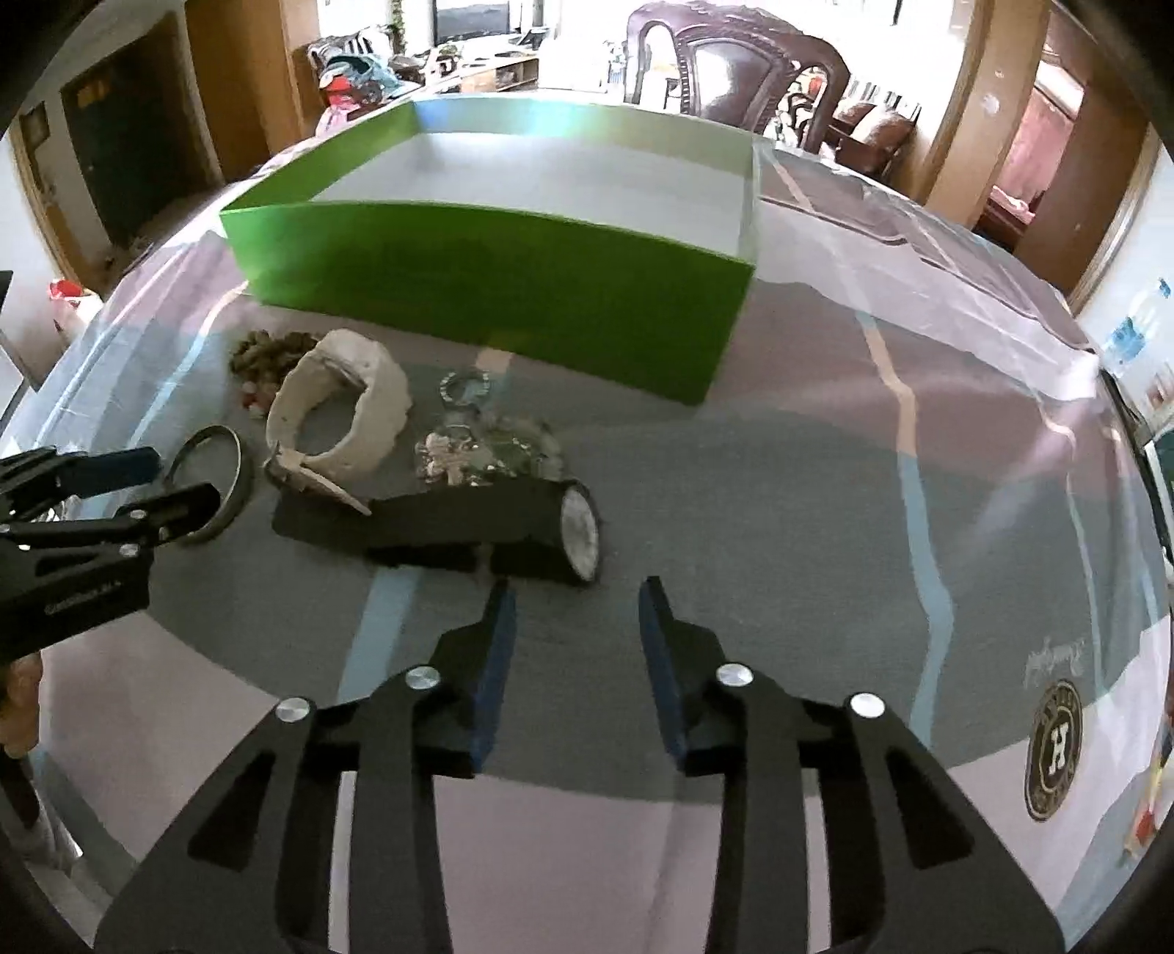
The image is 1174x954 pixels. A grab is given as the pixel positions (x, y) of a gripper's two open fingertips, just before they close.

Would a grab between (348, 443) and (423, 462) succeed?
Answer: Yes

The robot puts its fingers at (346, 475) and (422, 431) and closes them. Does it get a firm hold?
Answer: No

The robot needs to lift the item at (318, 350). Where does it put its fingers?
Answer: [[324, 567], [421, 374]]

